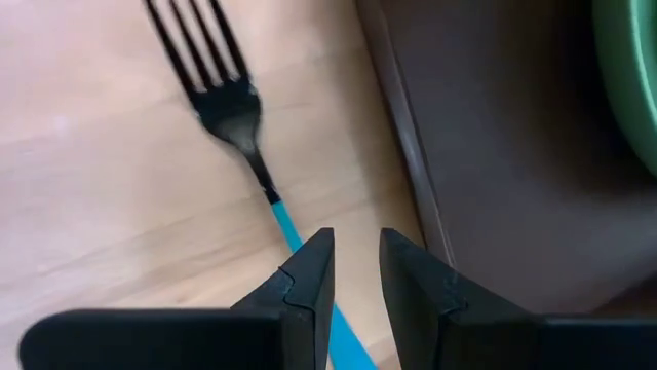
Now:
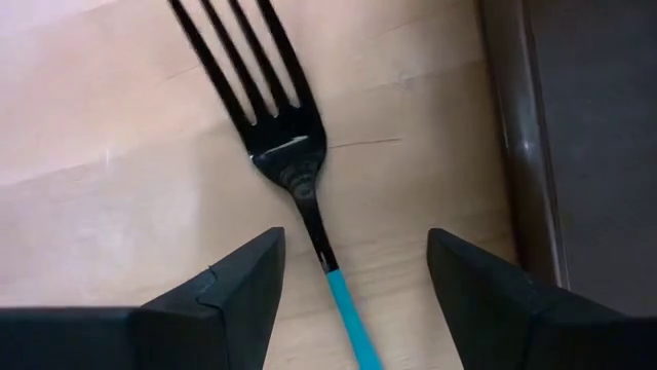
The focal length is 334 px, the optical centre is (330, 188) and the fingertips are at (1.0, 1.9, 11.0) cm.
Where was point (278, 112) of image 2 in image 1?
[223, 83]
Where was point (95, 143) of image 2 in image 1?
[52, 116]
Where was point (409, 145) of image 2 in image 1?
[319, 107]
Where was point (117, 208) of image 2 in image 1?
[73, 170]
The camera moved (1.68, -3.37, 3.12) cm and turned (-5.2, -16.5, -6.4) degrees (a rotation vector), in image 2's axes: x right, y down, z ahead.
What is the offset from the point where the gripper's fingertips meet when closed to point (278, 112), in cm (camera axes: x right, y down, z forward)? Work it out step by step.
In image 1: (223, 83)
Lens distortion: small
Without the rotation = (223, 83) rotated by (5.2, 16.5, 6.4) degrees = (334, 48)
Disparity in y = 48 - 112 = -64 px
Pixels from centre = 48 - 188 = -140 px
Depth = (focal length * move down - pixels from centre * move ahead) / disparity = (334 * (-3.37) - (-140) * 3.12) / (-64) = (-1125.58 - (-436.8)) / (-64) = -688.78 / (-64) = 10.8 cm
Right of the camera = (x - centre x) * depth / focal length = (278 - 330) * 10.8 / 334 = -1.7 cm
Down from the camera = (y - centre y) * depth / focal length = (112 - 188) * 10.8 / 334 = -2.5 cm
Offset = (right, down, depth) - fingertips = (-1.7, -2.5, 10.8) - (1.0, 1.9, 11.0) = (-2.7, -4.4, -0.2) cm
Would the fingertips close on that exact spot? no
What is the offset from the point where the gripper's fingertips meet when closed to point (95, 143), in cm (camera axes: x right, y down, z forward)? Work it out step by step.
In image 1: (52, 116)
Lens distortion: small
Without the rotation = (52, 116) rotated by (5.2, 16.5, 6.4) degrees = (191, 76)
Disparity in x = 191 - 95 = 96 px
Pixels from centre = 191 - 330 = -139 px
Depth = (focal length * move right - pixels from centre * move ahead) / disparity = (334 * 1.68 - (-139) * 3.12) / 96 = (561.12 - (-433.68)) / 96 = 994.8 / 96 = 10.4 cm
Right of the camera = (x - centre x) * depth / focal length = (95 - 330) * 10.4 / 334 = -7.3 cm
Down from the camera = (y - centre y) * depth / focal length = (143 - 188) * 10.4 / 334 = -1.4 cm
Offset = (right, down, depth) - fingertips = (-7.3, -1.4, 10.4) - (1.0, 1.9, 11.0) = (-8.3, -3.3, -0.6) cm
Would the fingertips close on that exact spot? no
